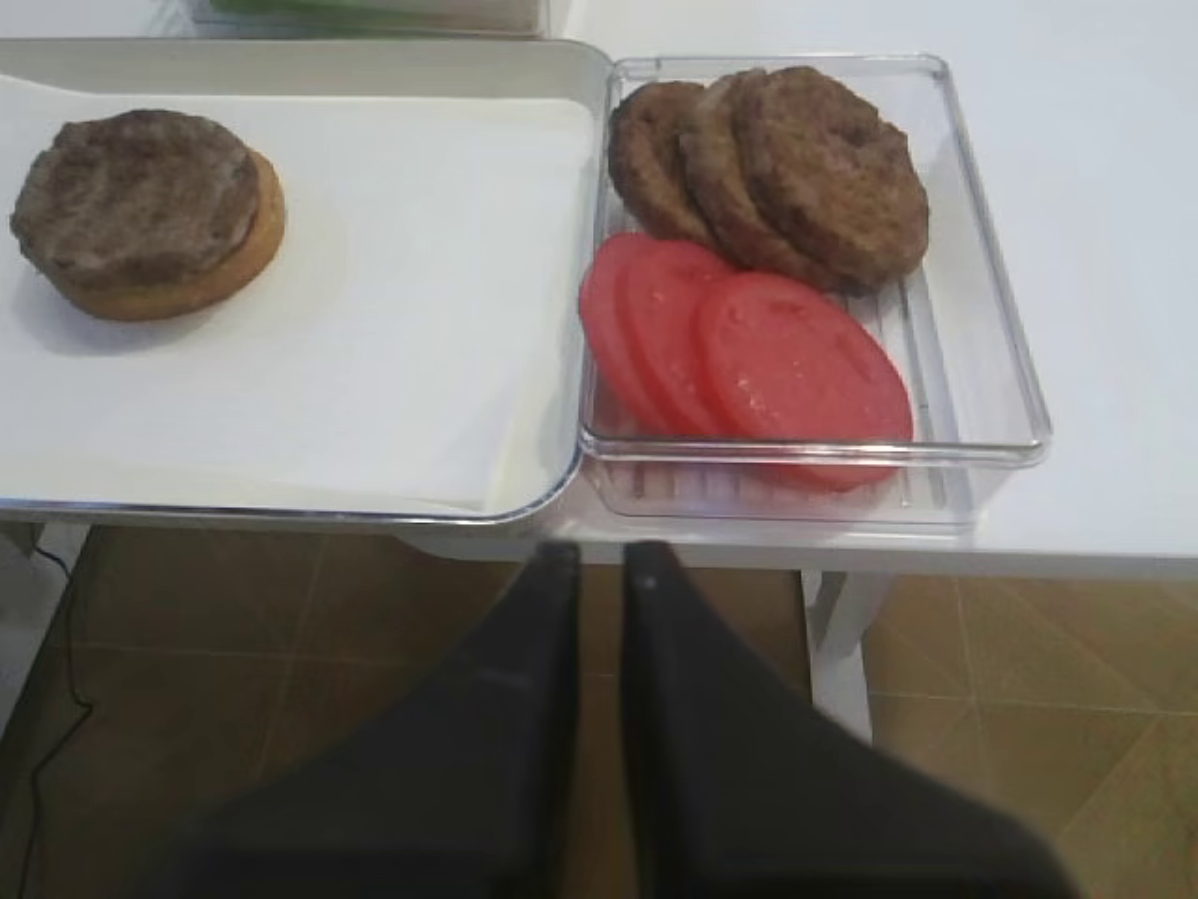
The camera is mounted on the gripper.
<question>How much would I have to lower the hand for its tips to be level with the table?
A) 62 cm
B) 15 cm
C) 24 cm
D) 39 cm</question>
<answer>B)</answer>
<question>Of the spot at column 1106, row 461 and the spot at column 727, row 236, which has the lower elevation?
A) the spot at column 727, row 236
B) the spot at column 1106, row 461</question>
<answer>B)</answer>
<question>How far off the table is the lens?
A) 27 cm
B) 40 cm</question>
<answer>A)</answer>
